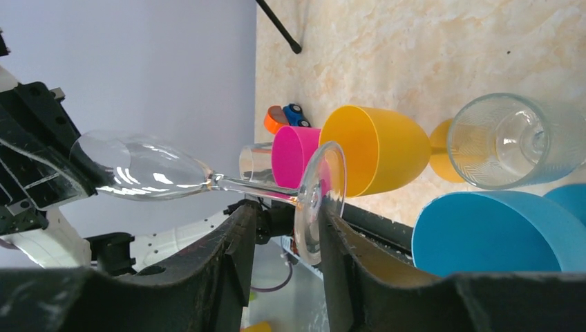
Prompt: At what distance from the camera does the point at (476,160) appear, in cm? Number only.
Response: 24.1

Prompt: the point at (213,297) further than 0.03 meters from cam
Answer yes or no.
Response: Yes.

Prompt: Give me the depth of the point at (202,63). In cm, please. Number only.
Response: 83.8

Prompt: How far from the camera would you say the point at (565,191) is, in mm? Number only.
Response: 260

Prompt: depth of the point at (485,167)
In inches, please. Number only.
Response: 9.6

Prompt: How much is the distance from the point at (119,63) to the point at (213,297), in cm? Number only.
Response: 84.7

